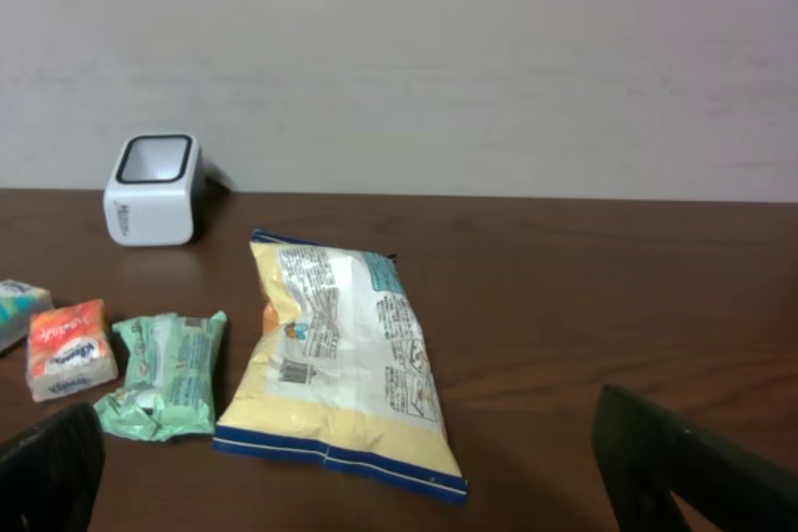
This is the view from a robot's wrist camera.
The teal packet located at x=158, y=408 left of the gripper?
yes

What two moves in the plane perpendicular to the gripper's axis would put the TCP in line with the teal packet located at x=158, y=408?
left 10.4cm; down 11.9cm

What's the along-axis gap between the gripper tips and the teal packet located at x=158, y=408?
about 14.4cm

